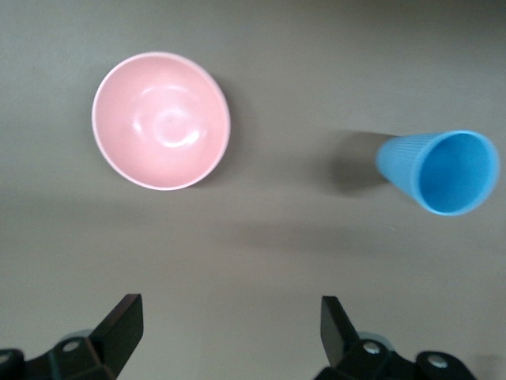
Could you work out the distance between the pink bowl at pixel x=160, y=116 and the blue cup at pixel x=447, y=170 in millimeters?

approx. 331 mm

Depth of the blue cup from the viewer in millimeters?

approx. 343 mm

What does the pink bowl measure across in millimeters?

approx. 140 mm

